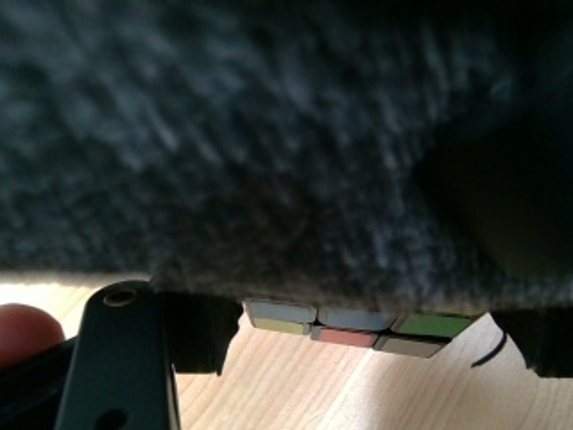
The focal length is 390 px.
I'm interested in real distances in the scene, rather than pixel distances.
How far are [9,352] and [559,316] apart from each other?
0.382 feet

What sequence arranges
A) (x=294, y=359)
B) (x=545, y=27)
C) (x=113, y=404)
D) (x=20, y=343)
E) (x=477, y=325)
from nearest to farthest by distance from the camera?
(x=545, y=27), (x=113, y=404), (x=20, y=343), (x=477, y=325), (x=294, y=359)

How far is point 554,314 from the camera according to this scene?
0.080 meters

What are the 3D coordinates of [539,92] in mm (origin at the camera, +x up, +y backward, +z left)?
(9, -28, -19)

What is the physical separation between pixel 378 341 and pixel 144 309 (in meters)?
0.077

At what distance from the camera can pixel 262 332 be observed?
0.696 ft

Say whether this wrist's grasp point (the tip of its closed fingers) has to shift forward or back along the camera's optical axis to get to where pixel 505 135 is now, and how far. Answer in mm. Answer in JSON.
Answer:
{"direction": "back", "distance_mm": 80}

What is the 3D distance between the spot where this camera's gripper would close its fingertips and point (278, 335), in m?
0.117

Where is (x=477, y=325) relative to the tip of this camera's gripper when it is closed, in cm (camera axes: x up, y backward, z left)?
(-4.7, -5.5, -6.5)

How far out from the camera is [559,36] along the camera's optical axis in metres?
0.027

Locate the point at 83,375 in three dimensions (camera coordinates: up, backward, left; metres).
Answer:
(-0.026, -0.066, 0.033)

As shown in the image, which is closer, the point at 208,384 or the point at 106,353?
the point at 106,353

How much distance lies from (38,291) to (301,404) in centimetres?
26.3

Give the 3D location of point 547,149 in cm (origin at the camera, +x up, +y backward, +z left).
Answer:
(0.5, -3.0, -2.2)

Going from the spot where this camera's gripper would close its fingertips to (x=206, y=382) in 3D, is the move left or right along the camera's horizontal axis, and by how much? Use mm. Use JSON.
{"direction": "left", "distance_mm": 60}

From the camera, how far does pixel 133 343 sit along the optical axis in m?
0.073

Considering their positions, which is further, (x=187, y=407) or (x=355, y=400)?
(x=187, y=407)

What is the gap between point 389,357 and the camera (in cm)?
17.3

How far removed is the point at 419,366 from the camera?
0.541 ft

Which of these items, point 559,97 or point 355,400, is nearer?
point 559,97

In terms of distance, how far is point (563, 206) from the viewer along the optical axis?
3.2cm

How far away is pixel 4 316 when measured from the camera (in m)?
0.089

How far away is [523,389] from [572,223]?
14.3cm

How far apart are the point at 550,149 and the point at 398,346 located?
0.109 meters

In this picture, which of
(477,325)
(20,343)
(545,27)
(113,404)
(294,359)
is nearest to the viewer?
(545,27)

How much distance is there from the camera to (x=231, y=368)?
20.5cm
